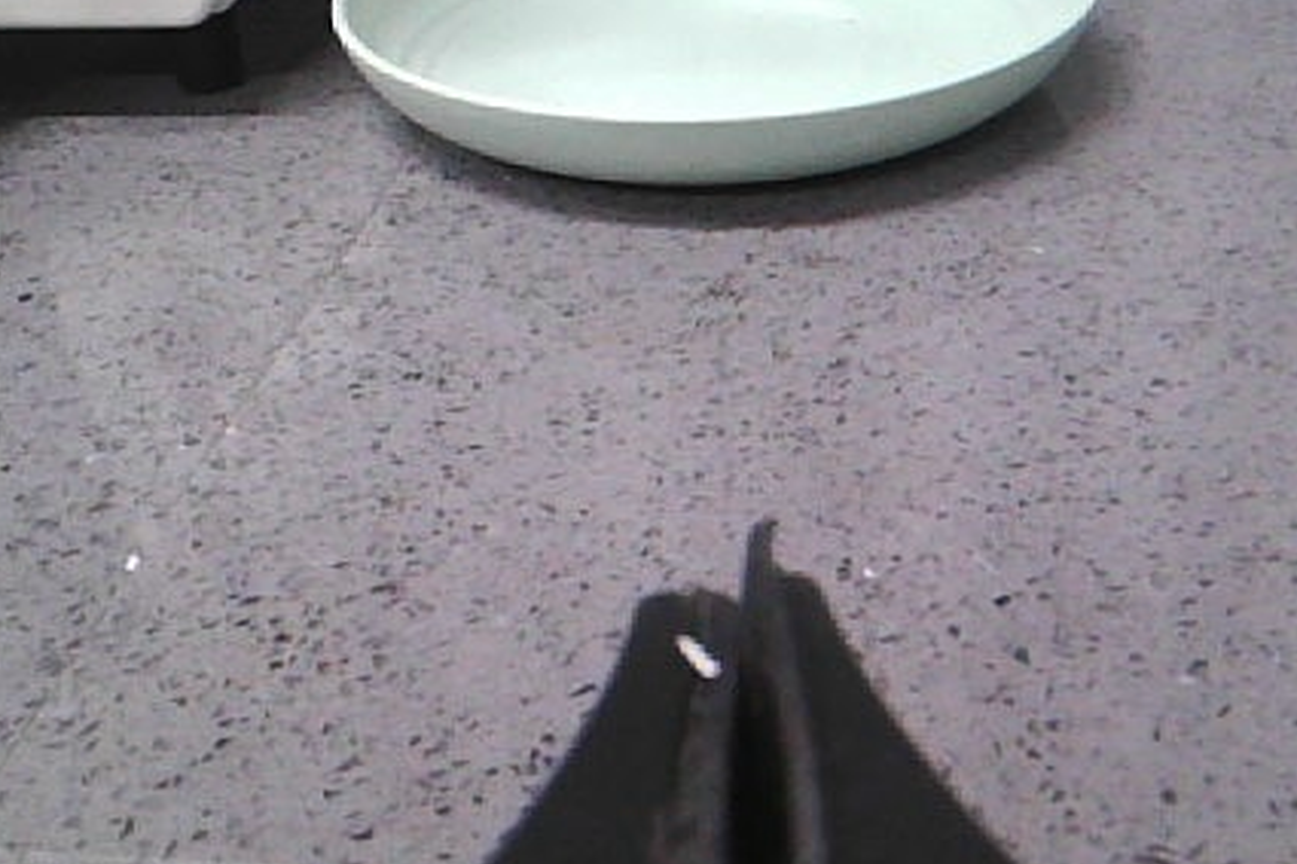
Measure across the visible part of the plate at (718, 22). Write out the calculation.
Real size ≈ 18.1 cm
Opposite edges: (348, 51), (1094, 2)
Size in the image = √((1094 - 348)² + (51 - 2)²) = 748 px
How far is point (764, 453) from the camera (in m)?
0.26
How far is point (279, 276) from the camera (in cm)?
31.8
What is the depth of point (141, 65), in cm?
41.9
